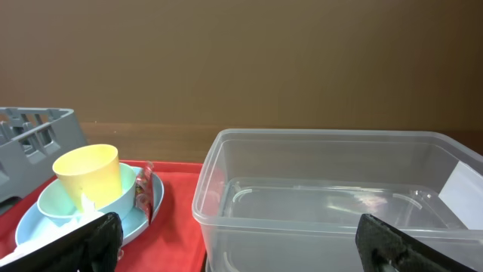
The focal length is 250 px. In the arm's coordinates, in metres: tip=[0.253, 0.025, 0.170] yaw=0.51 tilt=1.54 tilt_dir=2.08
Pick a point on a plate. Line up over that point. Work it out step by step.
Plate: at (35, 226)
Spot straight below the gripper: below the image
Error right in the image ≈ -0.268 m
Error up in the image ≈ 0.159 m
Image right, in the arm's axes = (cos(yaw), sin(yaw)) = (cos(0.51), sin(0.51)) = (0.873, 0.488)
Image up, in the arm's axes = (-sin(yaw), cos(yaw)) = (-0.488, 0.873)
Move = error right × image right + error up × image up = -0.268 × (0.873, 0.488) + 0.159 × (-0.488, 0.873) = (-0.312, 0.008) m
Goal = tip + move = (0.253, 0.025) + (-0.312, 0.008) = (-0.059, 0.033) m
Length of the move = √((-0.312)² + 0.008²) = 0.312 m
Lined up already (within 0.02 m)? 0.312 ≥ 0.02, so no
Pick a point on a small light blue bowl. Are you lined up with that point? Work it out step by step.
Small light blue bowl: at (56, 206)
Spot straight below the gripper: below the image
Error right in the image ≈ -0.241 m
Error up in the image ≈ 0.170 m
Image right, in the arm's axes = (cos(yaw), sin(yaw)) = (cos(0.51), sin(0.51)) = (0.873, 0.488)
Image up, in the arm's axes = (-sin(yaw), cos(yaw)) = (-0.488, 0.873)
Move = error right × image right + error up × image up = -0.241 × (0.873, 0.488) + 0.170 × (-0.488, 0.873) = (-0.293, 0.031) m
Goal = tip + move = (0.253, 0.025) + (-0.293, 0.031) = (-0.040, 0.056) m
Length of the move = √((-0.293)² + 0.031²) = 0.295 m
Lined up (within 0.02 m)? 0.295 ≥ 0.02, so no
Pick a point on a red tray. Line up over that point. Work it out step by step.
Red tray: at (167, 249)
Spot straight below the gripper: below the image
Error right in the image ≈ -0.091 m
Error up in the image ≈ 0.132 m
Image right, in the arm's axes = (cos(yaw), sin(yaw)) = (cos(0.51), sin(0.51)) = (0.873, 0.488)
Image up, in the arm's axes = (-sin(yaw), cos(yaw)) = (-0.488, 0.873)
Move = error right × image right + error up × image up = -0.091 × (0.873, 0.488) + 0.132 × (-0.488, 0.873) = (-0.144, 0.071) m
Goal = tip + move = (0.253, 0.025) + (-0.144, 0.071) = (0.109, 0.096) m
Length of the move = √((-0.144)² + 0.071²) = 0.161 m
Lined up already (within 0.02 m)? 0.161 ≥ 0.02, so no
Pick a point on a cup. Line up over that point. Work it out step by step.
Cup: at (93, 161)
Spot straight below the gripper: below the image
Error right in the image ≈ -0.198 m
Error up in the image ≈ 0.206 m
Image right, in the arm's axes = (cos(yaw), sin(yaw)) = (cos(0.51), sin(0.51)) = (0.873, 0.488)
Image up, in the arm's axes = (-sin(yaw), cos(yaw)) = (-0.488, 0.873)
Move = error right × image right + error up × image up = -0.198 × (0.873, 0.488) + 0.206 × (-0.488, 0.873) = (-0.273, 0.083) m
Goal = tip + move = (0.253, 0.025) + (-0.273, 0.083) = (-0.020, 0.108) m
Length of the move = √((-0.273)² + 0.083²) = 0.285 m
Lined up already (within 0.02 m)? 0.285 ≥ 0.02, so no
